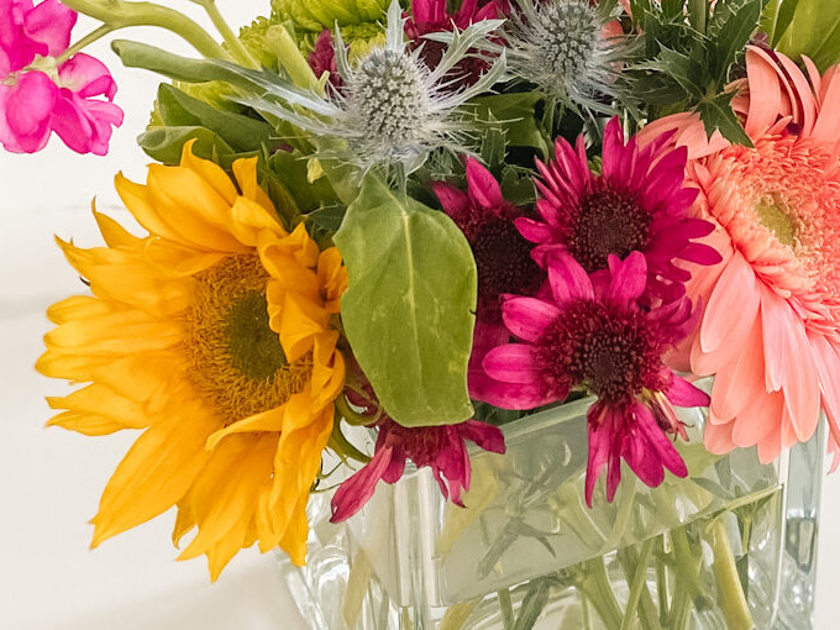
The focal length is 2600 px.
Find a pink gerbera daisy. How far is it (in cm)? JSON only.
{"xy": [797, 266], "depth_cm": 69.1}
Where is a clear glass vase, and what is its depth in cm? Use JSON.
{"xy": [557, 609], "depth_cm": 80.0}
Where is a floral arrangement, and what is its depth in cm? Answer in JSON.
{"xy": [520, 69], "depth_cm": 68.8}
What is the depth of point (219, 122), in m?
0.710
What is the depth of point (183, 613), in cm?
89.2
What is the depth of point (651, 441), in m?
0.678
